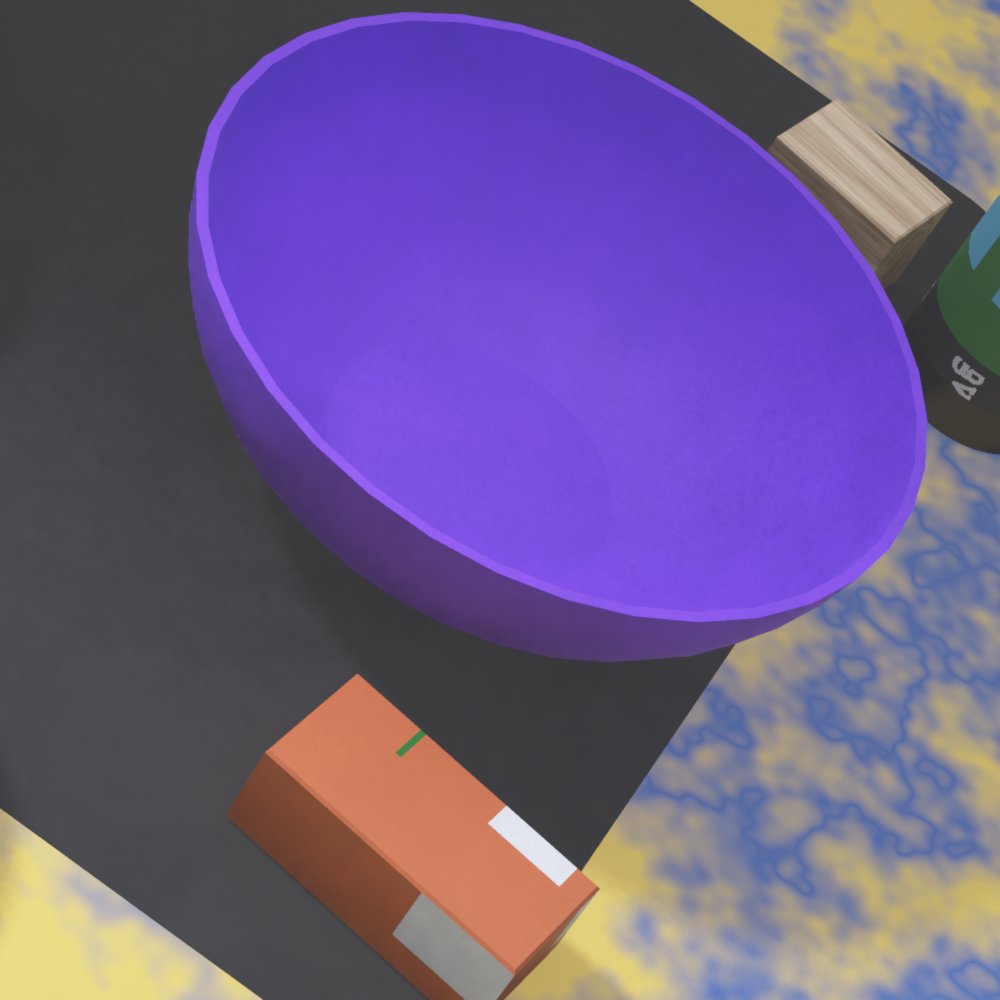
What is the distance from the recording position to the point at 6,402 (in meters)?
0.905

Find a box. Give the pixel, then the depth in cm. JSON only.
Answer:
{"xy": [410, 849], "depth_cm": 83.1}

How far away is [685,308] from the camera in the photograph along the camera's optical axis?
99.2 centimetres

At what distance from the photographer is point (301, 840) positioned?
0.839 metres

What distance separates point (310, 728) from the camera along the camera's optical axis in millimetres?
841

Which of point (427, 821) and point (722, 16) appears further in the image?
point (722, 16)

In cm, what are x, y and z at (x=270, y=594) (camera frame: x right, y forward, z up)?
(-5.6, 90.0, -2.3)

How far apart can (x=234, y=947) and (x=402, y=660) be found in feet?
0.342

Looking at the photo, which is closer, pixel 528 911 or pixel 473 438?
pixel 528 911

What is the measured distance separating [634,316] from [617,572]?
82mm

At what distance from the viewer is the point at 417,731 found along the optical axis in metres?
0.854

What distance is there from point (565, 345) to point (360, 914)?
0.209 m

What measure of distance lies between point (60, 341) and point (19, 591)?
0.084 metres

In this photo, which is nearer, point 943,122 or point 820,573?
point 820,573

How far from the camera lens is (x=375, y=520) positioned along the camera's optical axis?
84.4 cm

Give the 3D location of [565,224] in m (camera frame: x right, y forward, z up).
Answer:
(0.018, 0.994, 0.074)

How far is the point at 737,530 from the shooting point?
37.62 inches

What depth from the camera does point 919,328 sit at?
104.4cm
